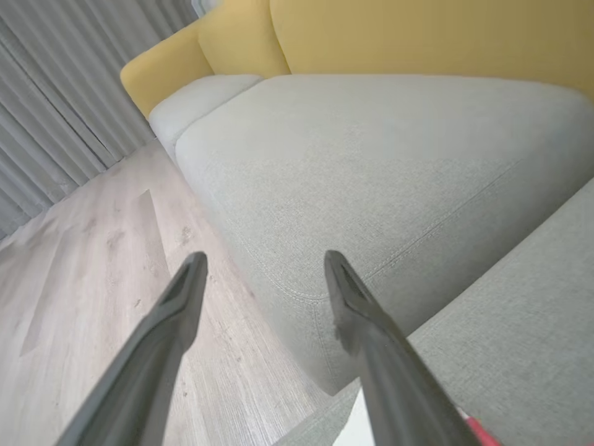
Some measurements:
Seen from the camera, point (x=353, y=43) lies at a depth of 89 centimeters.
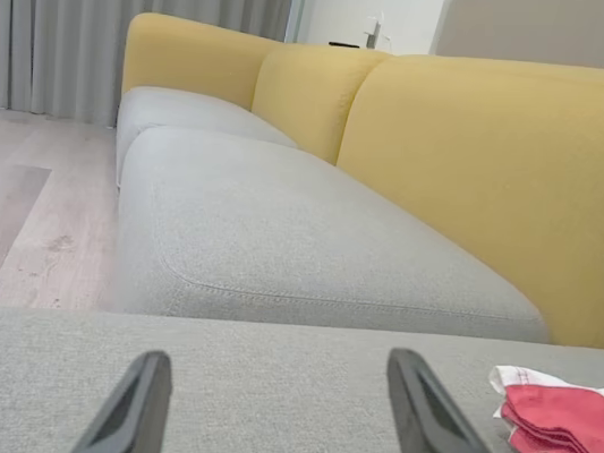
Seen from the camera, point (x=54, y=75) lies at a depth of 333 centimeters.
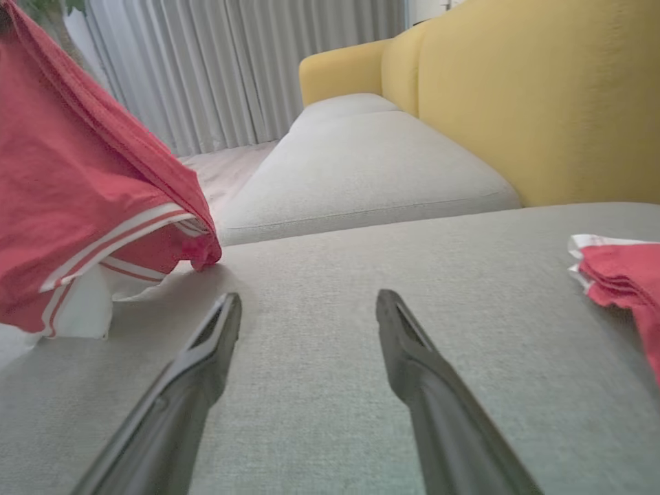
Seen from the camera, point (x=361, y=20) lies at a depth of 316 centimeters.
